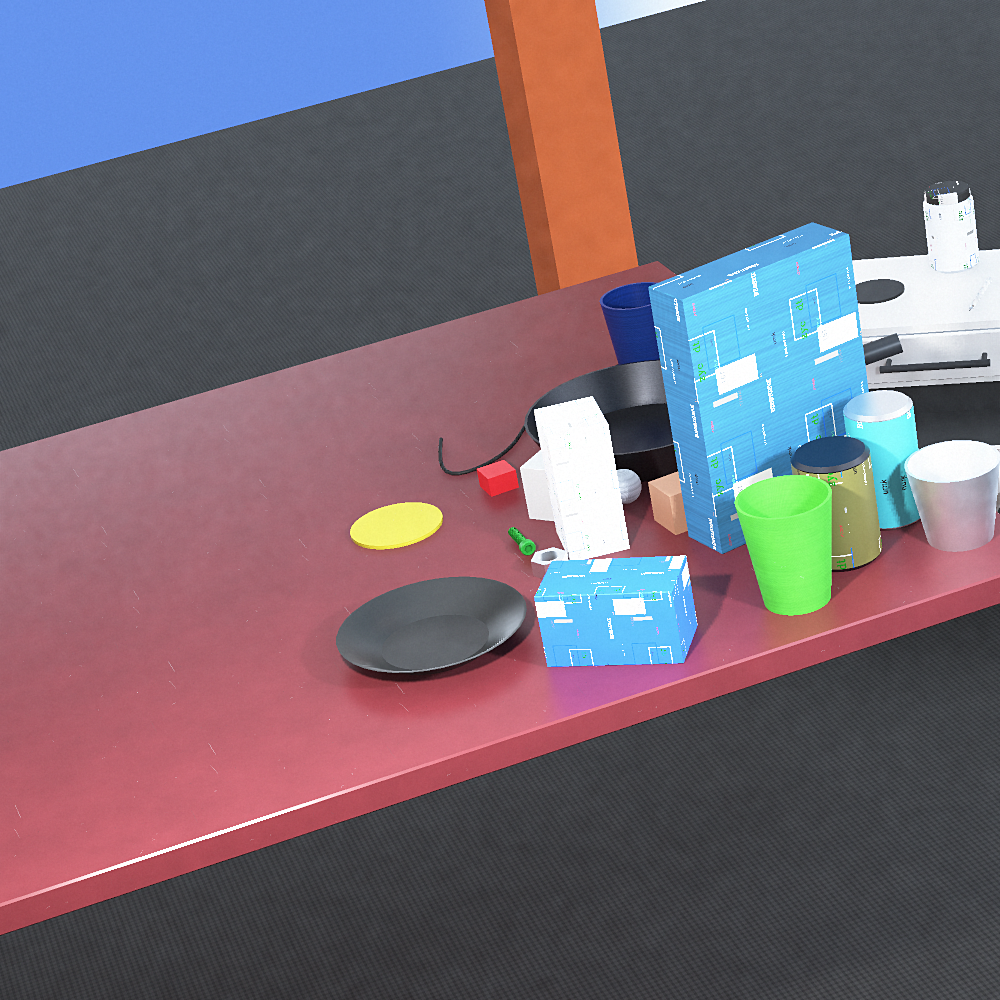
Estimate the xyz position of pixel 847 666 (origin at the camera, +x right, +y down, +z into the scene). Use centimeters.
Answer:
(50.8, 24.3, 376.6)

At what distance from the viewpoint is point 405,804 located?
143.24 inches

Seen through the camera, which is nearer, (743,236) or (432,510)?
(432,510)

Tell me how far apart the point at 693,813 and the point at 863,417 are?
1.176 metres

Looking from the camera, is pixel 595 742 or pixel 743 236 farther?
pixel 743 236

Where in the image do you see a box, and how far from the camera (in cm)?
(756, 366), 244.4 cm

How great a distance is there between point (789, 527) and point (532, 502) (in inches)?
15.45

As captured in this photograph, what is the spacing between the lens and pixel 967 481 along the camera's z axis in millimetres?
2365

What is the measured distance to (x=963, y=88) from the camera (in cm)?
608.9

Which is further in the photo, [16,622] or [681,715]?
[681,715]

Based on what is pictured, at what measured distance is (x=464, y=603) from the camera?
247.2 cm

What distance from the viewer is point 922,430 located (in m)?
3.814

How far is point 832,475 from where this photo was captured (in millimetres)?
2367

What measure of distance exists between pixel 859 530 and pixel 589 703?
319 mm

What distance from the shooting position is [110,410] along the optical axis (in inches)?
204.62

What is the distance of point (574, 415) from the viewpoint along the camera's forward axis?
2.508m

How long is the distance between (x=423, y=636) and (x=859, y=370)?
49.9cm

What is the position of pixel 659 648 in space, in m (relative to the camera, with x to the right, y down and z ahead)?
(0.143, 0.133, 2.310)
